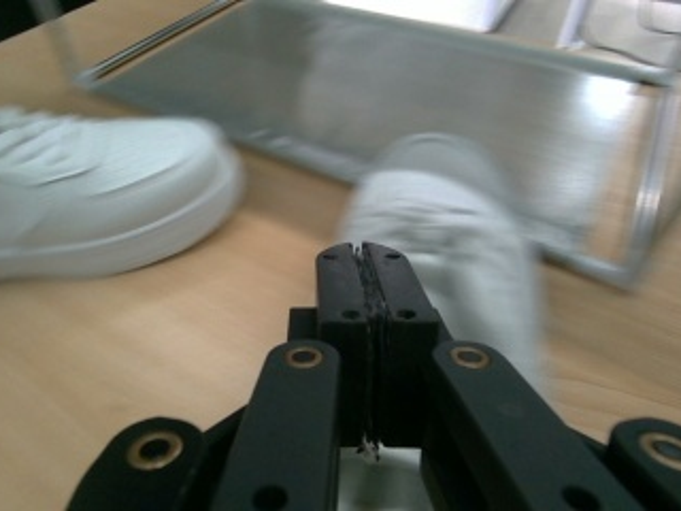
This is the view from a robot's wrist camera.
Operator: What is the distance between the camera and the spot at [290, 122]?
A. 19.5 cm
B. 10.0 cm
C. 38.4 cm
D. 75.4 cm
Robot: C
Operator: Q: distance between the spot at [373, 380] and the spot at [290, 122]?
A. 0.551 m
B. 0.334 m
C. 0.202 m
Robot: B
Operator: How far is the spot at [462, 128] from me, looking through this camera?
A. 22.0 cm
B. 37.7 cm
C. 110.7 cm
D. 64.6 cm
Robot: B
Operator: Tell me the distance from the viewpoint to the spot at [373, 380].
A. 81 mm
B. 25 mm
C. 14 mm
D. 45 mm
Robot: A
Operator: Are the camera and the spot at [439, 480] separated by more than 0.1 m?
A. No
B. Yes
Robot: A
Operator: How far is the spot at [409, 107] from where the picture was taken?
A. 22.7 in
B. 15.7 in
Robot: B
